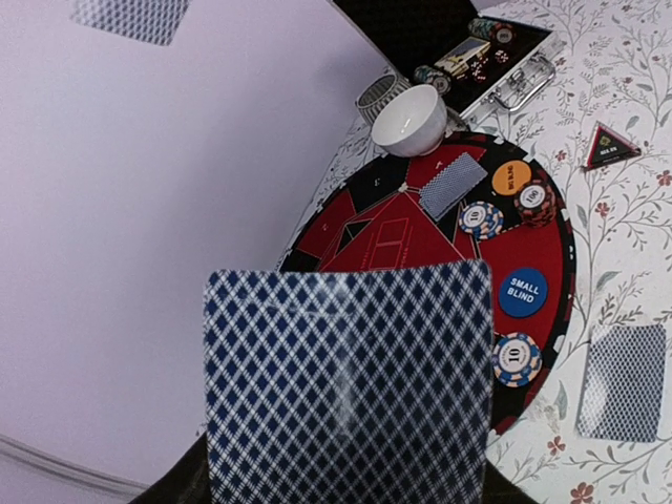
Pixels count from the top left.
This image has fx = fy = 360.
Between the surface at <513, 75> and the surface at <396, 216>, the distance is 25.9 centimetres.
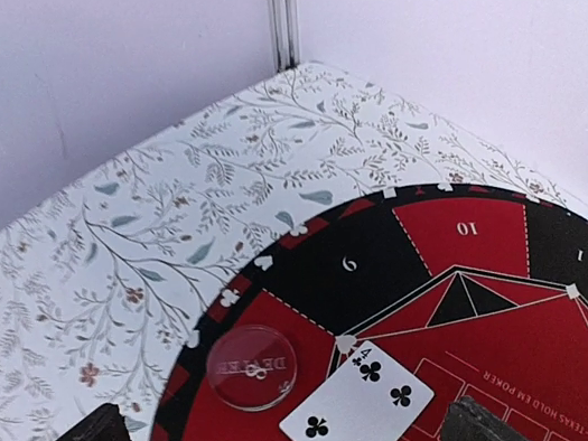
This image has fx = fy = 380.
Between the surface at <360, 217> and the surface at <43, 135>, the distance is 38.3 centimetres.
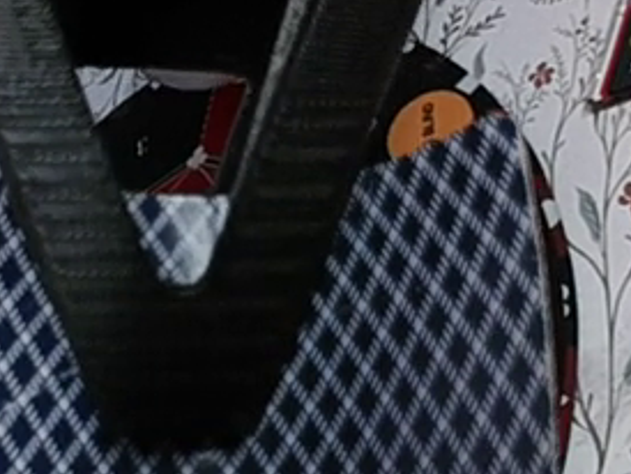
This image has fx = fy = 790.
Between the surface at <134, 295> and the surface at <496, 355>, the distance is 3.2 centimetres.
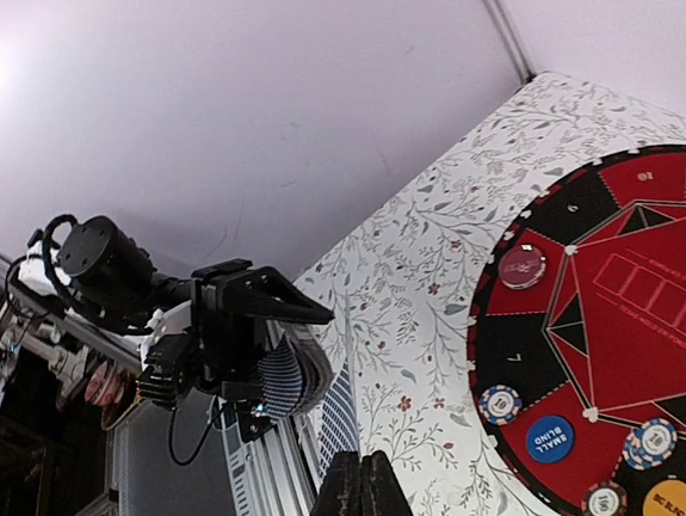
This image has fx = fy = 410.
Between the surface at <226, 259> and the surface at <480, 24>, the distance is 66.8 centimetres.
